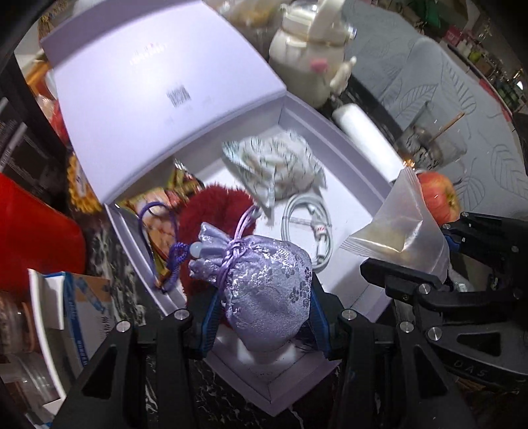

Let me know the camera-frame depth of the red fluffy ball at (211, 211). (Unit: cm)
Depth: 11.7 centimetres.

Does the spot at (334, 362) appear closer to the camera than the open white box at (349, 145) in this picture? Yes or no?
Yes.

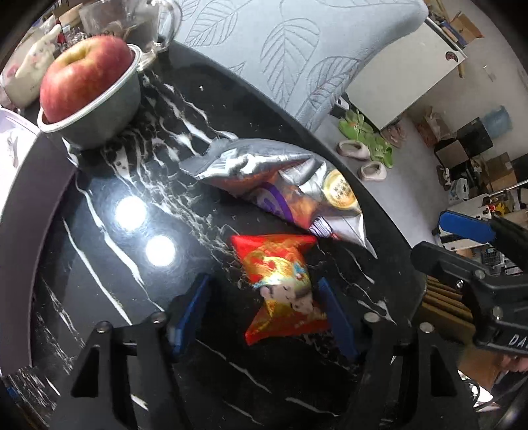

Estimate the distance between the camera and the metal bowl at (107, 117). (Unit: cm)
It's roughly 9.6 centimetres from the lens.

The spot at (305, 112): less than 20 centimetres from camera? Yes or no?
No.

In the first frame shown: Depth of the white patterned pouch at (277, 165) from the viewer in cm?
Estimated at 17.6 centimetres.

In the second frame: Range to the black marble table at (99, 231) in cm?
Estimated at 11.2 centimetres.

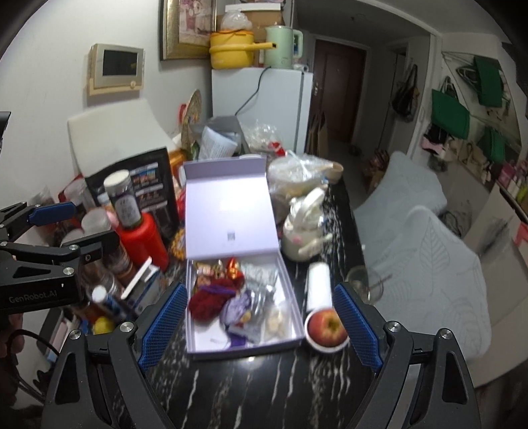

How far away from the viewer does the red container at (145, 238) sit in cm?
The depth is 39.6 centimetres.

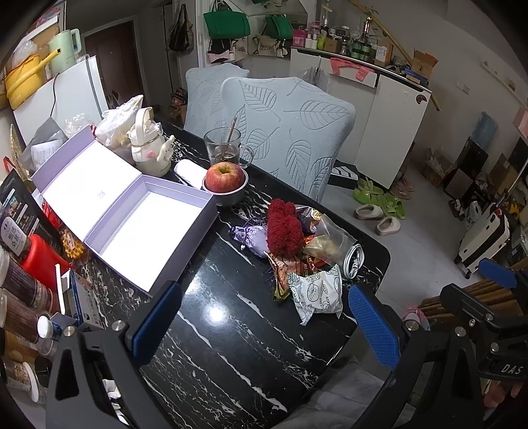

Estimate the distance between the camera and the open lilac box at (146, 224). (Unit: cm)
I'd say 40.3 centimetres.

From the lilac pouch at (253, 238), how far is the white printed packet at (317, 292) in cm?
Around 14.4 centimetres, point to point.

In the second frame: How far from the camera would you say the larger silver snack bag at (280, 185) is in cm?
Looks like 11.7 centimetres.

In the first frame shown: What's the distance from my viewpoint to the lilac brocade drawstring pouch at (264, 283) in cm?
It's 8.5 centimetres away.

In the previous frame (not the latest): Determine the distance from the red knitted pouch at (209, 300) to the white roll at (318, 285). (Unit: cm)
That's roughly 24.8 centimetres.

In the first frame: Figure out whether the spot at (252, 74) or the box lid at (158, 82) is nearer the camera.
That would be the box lid at (158, 82).

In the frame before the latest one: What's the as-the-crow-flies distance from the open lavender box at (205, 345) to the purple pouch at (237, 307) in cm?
Best guess: 11.1 centimetres.

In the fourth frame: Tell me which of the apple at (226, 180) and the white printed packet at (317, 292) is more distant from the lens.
My answer is the apple.

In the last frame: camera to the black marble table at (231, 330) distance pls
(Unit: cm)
Somewhere near 28.7 centimetres.

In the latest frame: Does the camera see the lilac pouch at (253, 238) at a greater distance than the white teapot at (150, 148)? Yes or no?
No.

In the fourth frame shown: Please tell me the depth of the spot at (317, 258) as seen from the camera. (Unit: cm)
Approximately 33.7 centimetres.

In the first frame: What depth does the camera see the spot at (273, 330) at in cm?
I'd estimate 8.5 centimetres.

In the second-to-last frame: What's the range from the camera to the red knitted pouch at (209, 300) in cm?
Approximately 37.6 centimetres.

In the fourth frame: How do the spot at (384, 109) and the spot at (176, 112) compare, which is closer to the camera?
The spot at (384, 109) is closer to the camera.

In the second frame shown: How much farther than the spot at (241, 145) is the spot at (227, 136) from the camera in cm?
It's 4.0 centimetres deeper.

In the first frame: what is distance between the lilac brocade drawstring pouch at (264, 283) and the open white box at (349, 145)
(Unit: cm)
Approximately 17.1 centimetres.

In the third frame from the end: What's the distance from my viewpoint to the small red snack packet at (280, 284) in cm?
Roughly 10.0 centimetres from the viewpoint.

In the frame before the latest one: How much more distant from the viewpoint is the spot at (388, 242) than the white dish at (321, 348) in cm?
Estimated 41.0 centimetres.

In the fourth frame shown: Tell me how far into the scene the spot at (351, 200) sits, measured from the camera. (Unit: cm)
Roughly 150.5 centimetres.

